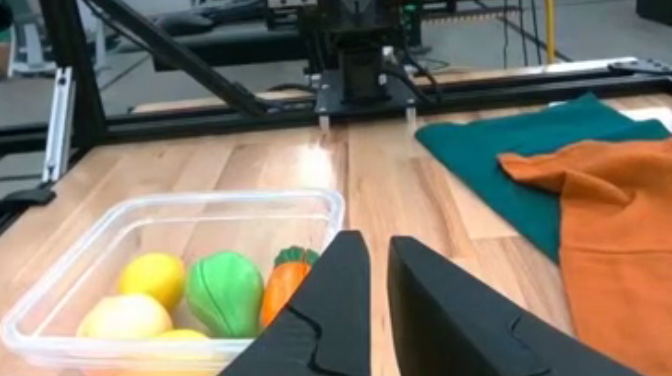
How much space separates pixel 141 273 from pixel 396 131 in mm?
396

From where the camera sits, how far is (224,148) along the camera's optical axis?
28.25 inches

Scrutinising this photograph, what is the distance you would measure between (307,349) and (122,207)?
1.271 ft

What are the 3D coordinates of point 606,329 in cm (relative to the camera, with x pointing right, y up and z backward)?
(15.8, -8.2, -36.2)

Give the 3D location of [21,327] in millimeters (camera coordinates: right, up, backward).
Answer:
(-165, -73, -310)

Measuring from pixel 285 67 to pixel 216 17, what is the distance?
18.9 centimetres

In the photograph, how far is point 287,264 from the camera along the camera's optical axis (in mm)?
389

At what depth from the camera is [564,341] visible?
0.233 ft

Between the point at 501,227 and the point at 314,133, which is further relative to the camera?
the point at 314,133

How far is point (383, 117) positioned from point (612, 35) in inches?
140.75

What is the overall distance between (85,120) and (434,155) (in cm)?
44.6

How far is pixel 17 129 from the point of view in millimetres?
813

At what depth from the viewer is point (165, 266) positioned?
0.397 m

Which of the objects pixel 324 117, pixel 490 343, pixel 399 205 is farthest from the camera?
pixel 324 117

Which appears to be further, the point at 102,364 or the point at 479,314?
the point at 102,364

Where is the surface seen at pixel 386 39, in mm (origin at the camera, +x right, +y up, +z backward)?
(61, 183, -733)

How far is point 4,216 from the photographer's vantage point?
1.978 feet

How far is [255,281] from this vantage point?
0.369m

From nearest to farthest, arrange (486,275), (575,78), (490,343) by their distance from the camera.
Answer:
(490,343)
(486,275)
(575,78)

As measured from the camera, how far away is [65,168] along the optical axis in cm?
70.0

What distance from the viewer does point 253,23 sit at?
1.151m

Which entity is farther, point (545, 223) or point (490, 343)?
point (545, 223)

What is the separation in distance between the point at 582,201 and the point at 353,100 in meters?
0.341
